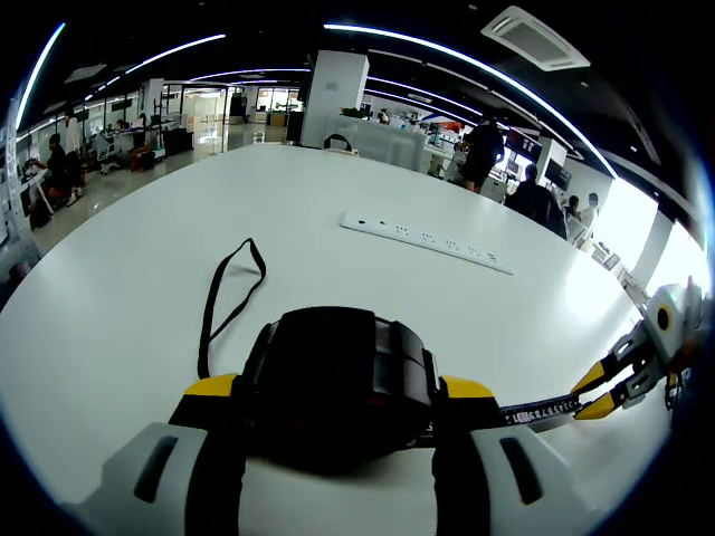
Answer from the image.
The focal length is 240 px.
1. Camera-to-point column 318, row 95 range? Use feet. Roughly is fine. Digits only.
12
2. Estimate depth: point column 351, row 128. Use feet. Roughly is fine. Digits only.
3
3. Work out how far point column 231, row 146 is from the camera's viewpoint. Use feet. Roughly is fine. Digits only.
11
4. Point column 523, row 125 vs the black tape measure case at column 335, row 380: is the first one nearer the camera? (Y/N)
N
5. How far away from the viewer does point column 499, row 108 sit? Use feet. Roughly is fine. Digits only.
13
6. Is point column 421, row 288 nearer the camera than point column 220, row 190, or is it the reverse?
point column 421, row 288
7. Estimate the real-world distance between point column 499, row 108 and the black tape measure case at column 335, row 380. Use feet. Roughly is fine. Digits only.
23
